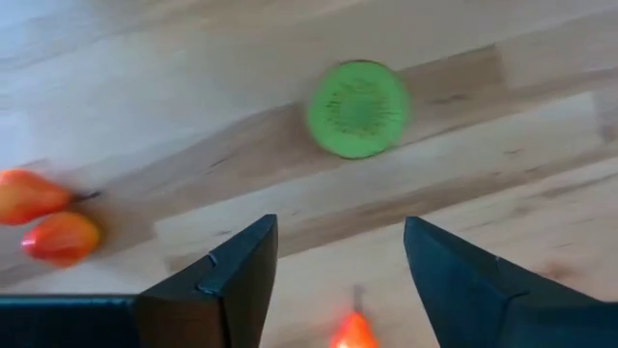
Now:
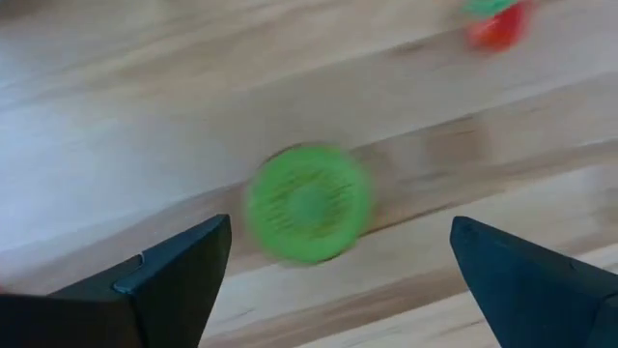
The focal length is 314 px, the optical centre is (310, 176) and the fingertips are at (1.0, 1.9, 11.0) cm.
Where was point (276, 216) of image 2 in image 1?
[333, 118]
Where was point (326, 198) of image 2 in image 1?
[373, 107]
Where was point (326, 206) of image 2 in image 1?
[373, 113]
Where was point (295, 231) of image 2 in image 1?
[348, 131]
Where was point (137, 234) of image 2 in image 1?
[211, 145]
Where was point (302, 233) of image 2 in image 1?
[353, 133]
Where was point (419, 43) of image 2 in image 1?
out of view
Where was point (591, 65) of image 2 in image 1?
out of view
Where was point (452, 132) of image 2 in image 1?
[475, 60]
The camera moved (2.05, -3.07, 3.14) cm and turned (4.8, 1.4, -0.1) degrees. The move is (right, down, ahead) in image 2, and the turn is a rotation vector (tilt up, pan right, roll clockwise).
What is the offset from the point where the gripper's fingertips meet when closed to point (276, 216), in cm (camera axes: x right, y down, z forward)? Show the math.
In image 1: (333, 118)
Lens distortion: small
Without the rotation = (333, 118) rotated by (-4.8, -1.4, 0.1) degrees = (325, 145)
Parallax in y = 145 − 216 = -71 px
Pixels from centre = 145 − 176 = -31 px
Depth = (focal length × move down − pixels from centre × move ahead) ÷ parallax = (314 × (-3.07) − (-31) × 3.14) ÷ (-71) = (-963.98 − (-97.34)) ÷ (-71) = -866.64 ÷ (-71) = 12.2 cm
Right of the camera = (x − centre x) × depth ÷ focal length = (276 − 310) × 12.2 ÷ 314 = -1.3 cm
Down from the camera = (y − centre y) × depth ÷ focal length = (216 − 176) × 12.2 ÷ 314 = 1.6 cm
From the fingertips = (right, down, depth) − fingertips = (-1.3, 1.6, 12.2) − (1.0, 1.9, 11.0) = (-2.3, -0.3, 1.2) cm
Between the fingers? maybe
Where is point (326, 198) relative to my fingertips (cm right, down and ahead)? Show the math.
In image 1: (373, 107)
Lens distortion: small
Without the rotation = (373, 107) rotated by (-4.8, -1.4, 0.1) degrees = (364, 134)
Parallax in y = 134 − 198 = -64 px
Pixels from centre = 134 − 176 = -42 px
Depth = (focal length × move down − pixels from centre × move ahead) ÷ parallax = (314 × (-3.07) − (-42) × 3.14) ÷ (-64) = (-963.98 − (-131.88)) ÷ (-64) = -832.1 ÷ (-64) = 13.0 cm
Right of the camera = (x − centre x) × depth ÷ focal length = (326 − 310) × 13.0 ÷ 314 = 0.7 cm
Down from the camera = (y − centre y) × depth ÷ focal length = (198 − 176) × 13.0 ÷ 314 = 0.9 cm
From the fingertips = (right, down, depth) − fingertips = (0.7, 0.9, 13.0) − (1.0, 1.9, 11.0) = (-0.3, -1.0, 2.0) cm
Between the fingers? no
